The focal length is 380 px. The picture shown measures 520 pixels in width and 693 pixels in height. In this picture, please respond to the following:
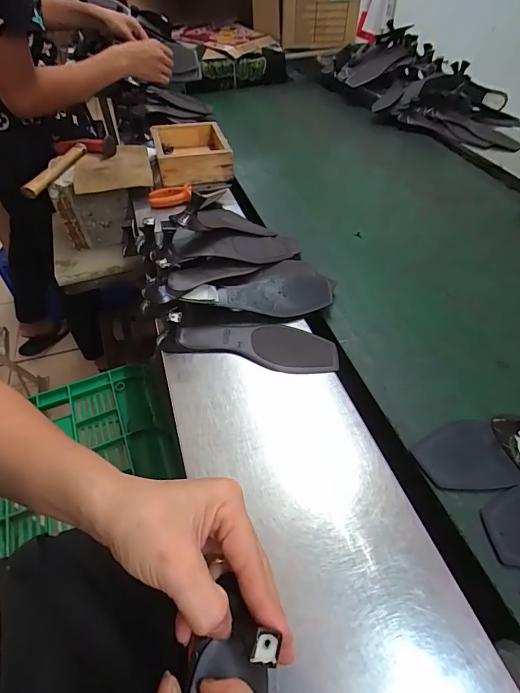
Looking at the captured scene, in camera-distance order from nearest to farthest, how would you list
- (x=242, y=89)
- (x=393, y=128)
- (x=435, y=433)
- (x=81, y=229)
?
(x=435, y=433) → (x=81, y=229) → (x=393, y=128) → (x=242, y=89)

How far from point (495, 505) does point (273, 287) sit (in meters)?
0.366

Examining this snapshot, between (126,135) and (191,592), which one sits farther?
(126,135)

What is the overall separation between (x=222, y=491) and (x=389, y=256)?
545 millimetres

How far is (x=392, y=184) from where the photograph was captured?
86.5cm

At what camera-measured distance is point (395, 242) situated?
0.689 metres

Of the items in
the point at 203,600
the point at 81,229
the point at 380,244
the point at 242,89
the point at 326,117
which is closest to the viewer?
the point at 203,600

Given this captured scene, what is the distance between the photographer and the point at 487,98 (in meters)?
1.137

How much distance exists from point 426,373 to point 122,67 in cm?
92.5

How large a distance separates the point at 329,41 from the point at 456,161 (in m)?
1.217

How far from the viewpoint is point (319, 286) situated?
0.567 metres

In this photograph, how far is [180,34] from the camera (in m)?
1.631

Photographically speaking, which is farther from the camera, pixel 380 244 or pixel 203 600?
pixel 380 244

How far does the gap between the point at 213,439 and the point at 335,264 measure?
38.1cm

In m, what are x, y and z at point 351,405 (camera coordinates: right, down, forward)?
(0.105, 0.068, 0.441)

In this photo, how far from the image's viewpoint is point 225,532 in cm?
22.8

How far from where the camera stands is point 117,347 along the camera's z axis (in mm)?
1530

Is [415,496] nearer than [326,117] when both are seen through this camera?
Yes

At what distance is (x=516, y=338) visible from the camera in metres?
0.534

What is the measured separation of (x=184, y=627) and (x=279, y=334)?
34.2 centimetres

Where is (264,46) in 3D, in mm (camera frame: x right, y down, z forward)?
(18, -1256, 1605)

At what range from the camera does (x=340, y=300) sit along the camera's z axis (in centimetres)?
59.0

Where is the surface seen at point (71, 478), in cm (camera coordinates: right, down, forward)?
(-12.2, 8.6, 24.8)
